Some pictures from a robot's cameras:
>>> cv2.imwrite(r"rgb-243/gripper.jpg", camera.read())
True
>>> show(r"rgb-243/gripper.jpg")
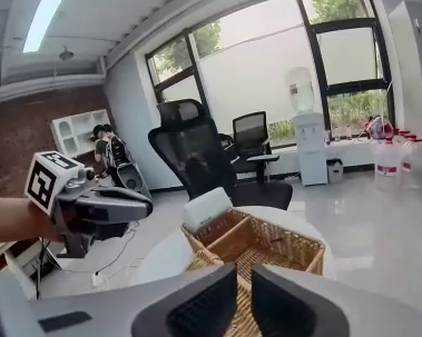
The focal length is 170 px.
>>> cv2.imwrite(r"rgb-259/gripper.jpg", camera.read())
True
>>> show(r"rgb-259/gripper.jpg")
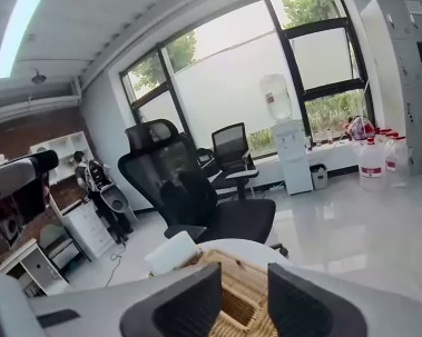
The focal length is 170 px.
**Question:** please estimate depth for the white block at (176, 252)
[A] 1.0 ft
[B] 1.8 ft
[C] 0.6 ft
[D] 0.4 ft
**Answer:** [A] 1.0 ft

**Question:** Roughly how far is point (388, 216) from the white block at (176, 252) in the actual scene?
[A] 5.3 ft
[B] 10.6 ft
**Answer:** [A] 5.3 ft

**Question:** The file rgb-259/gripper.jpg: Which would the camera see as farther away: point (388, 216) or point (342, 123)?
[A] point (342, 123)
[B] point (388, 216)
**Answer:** [A] point (342, 123)

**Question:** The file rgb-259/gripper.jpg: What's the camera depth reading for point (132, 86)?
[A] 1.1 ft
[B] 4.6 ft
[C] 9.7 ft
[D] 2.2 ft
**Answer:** [C] 9.7 ft

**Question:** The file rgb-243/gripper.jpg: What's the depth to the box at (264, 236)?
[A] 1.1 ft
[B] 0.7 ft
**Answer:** [A] 1.1 ft

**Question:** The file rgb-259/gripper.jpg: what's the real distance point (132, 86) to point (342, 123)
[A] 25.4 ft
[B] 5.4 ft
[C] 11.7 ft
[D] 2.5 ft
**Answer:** [C] 11.7 ft

